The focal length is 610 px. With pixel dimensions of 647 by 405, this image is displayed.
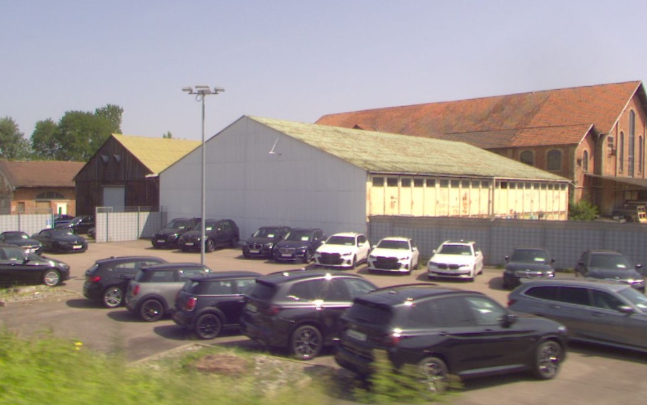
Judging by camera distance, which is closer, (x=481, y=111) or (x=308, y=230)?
(x=308, y=230)

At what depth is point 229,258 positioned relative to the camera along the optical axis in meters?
33.1

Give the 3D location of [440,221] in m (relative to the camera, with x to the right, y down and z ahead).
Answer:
(6.00, 0.93, 32.24)

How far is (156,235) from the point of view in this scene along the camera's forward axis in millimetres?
37563

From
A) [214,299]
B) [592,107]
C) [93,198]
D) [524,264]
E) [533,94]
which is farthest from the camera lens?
[533,94]

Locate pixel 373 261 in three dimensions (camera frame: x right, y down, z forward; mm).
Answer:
(2175, 2493, 27150)

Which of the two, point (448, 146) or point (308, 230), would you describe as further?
point (448, 146)

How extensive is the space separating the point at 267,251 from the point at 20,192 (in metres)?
40.0

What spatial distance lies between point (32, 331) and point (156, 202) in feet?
110

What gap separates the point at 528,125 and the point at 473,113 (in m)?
9.20

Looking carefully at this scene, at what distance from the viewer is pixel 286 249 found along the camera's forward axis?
30.3m

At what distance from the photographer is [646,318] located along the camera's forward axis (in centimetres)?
1349

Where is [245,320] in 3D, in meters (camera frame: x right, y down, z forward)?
(-1.74, 2.49, 13.35)

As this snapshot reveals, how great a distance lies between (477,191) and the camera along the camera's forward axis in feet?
142

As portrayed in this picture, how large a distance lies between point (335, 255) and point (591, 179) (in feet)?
132

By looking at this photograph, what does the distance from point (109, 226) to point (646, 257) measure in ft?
109

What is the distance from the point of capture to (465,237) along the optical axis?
3172 cm

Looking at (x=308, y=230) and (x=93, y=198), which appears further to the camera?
(x=93, y=198)

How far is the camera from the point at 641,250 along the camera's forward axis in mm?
28388

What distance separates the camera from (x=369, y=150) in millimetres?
40863

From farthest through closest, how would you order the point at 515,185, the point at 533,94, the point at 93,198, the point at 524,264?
the point at 533,94 > the point at 93,198 > the point at 515,185 > the point at 524,264

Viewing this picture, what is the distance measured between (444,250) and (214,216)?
2056 centimetres

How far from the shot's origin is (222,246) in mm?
39226
